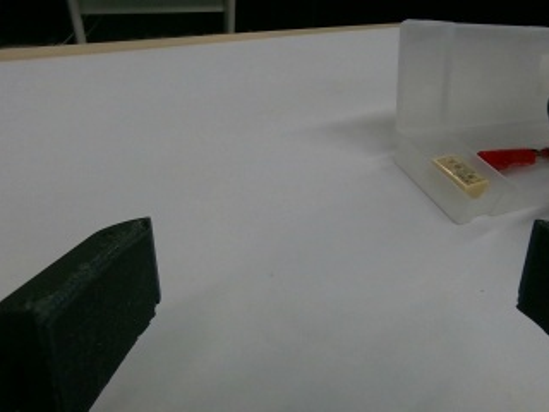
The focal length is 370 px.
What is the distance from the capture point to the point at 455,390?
0.14 m

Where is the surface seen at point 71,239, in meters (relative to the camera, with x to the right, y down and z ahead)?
(-0.096, 0.016, 0.185)

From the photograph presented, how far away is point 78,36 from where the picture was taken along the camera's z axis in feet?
3.87

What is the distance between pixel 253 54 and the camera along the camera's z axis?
392mm

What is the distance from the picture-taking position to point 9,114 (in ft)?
0.86

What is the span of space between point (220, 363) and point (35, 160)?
169 mm

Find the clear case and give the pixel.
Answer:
[493, 95]

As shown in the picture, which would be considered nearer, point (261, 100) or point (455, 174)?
point (455, 174)

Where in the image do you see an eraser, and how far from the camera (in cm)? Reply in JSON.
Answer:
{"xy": [460, 172], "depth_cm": 23.0}

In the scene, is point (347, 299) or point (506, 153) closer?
point (347, 299)

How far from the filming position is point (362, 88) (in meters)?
0.36

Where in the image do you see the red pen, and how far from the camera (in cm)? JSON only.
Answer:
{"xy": [536, 155], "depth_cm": 27.0}

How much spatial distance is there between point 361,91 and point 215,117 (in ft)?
0.48

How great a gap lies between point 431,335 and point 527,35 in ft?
0.82

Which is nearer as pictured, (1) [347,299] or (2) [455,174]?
(1) [347,299]

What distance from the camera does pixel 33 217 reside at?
19.4 cm

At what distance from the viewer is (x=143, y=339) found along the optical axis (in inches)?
5.86

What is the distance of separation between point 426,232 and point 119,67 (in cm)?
28.9

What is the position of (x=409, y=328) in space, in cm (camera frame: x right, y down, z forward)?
(6.0, 5.4, 15.9)

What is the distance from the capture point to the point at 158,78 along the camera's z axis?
1.072ft
